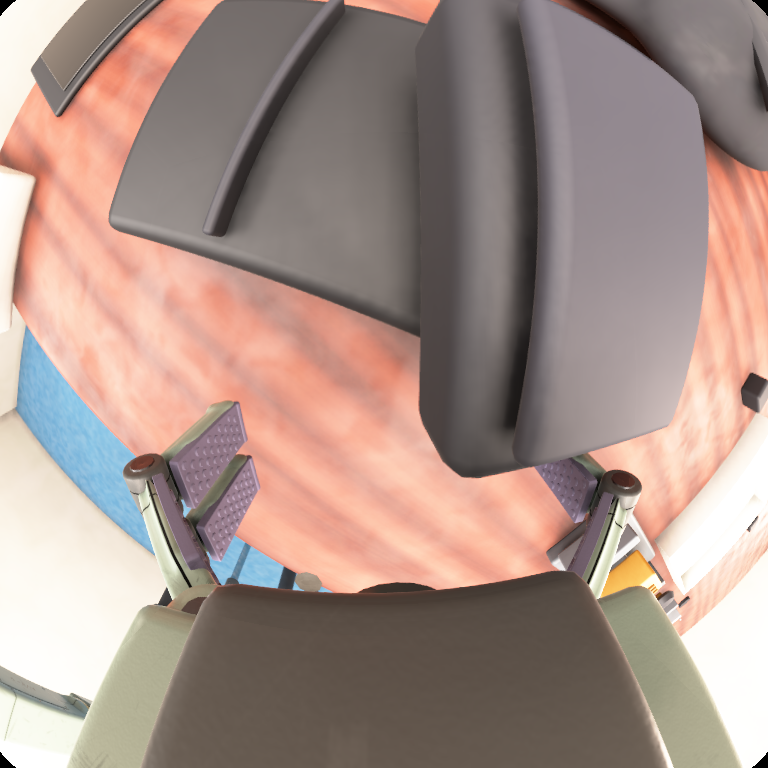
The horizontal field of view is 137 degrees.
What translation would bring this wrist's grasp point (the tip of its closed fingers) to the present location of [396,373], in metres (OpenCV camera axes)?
(0.005, -0.031, 0.038)

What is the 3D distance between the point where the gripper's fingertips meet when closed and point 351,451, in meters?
0.059

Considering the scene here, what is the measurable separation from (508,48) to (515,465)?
9.6 centimetres

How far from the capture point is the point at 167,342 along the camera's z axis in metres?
0.159

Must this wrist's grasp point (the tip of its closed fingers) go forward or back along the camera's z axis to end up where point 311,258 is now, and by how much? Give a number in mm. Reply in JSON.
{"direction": "back", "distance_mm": 29}

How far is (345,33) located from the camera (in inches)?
2.71

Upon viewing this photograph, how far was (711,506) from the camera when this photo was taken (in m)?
0.196

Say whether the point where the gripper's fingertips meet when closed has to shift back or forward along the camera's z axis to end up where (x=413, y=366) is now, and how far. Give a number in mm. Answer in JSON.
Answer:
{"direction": "forward", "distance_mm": 37}

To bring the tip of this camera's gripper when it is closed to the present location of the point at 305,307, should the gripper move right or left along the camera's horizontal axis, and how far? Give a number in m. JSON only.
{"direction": "left", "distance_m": 0.041}

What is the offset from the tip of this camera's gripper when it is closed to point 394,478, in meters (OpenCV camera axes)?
(0.005, 0.033, 0.060)

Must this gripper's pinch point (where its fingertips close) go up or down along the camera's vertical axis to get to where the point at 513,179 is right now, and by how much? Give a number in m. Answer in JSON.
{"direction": "up", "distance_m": 0.063}

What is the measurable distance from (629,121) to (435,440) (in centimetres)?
8.8

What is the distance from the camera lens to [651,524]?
226 millimetres

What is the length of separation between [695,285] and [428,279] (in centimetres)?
7.1

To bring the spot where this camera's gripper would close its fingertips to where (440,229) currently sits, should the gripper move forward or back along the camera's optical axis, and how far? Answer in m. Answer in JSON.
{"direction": "back", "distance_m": 0.067}

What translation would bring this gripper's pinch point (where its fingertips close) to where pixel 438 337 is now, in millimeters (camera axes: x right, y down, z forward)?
(11, -36, -57)

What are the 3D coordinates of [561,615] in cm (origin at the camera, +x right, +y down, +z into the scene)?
(1.2, 1.6, 1.6)

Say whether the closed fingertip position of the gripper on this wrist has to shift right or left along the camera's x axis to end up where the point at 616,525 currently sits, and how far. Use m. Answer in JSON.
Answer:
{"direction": "right", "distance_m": 0.063}

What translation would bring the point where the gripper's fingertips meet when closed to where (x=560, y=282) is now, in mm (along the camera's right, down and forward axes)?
(27, -42, -86)

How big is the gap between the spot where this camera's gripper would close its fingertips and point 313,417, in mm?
62
